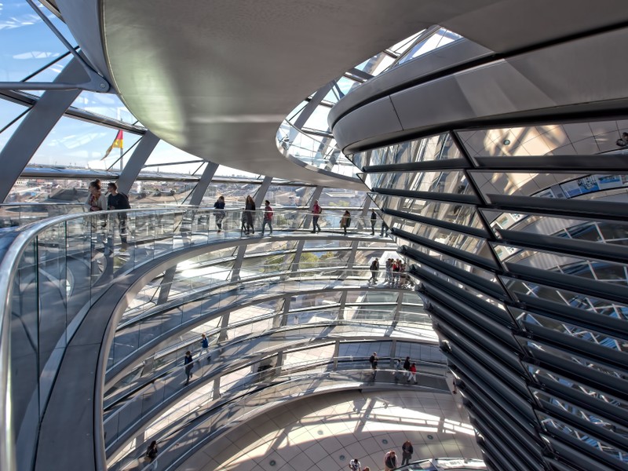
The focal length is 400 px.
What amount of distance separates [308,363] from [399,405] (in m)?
4.90

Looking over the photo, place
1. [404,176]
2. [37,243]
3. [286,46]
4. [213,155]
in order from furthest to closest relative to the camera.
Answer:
[213,155] → [404,176] → [286,46] → [37,243]

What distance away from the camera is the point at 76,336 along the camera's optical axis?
4.47 m

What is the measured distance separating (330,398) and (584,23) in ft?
64.2

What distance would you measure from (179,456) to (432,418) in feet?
36.2

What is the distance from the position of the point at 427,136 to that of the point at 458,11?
170 centimetres

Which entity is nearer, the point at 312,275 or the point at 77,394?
the point at 77,394

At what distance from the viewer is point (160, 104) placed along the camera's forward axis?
6285 mm

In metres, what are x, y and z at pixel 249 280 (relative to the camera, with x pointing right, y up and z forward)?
(-3.11, -2.17, 19.20)

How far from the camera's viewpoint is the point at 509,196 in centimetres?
365

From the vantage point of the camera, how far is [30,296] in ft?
8.40

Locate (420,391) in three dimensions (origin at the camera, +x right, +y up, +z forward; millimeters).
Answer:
(5441, -7971, 20453)

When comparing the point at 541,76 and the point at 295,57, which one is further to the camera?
the point at 295,57

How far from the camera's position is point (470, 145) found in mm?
3592

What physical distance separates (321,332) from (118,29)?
18.8 meters

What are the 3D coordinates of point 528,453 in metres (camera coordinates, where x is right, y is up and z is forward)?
(3.70, -3.76, 6.90)

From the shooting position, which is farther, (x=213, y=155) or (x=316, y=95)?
(x=316, y=95)

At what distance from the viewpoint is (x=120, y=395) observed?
1176 cm

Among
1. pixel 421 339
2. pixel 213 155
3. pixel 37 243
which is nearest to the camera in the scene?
pixel 37 243

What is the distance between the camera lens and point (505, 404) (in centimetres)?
652

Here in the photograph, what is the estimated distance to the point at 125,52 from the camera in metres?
4.06

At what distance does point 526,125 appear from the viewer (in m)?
3.07

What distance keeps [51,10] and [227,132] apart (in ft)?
14.2
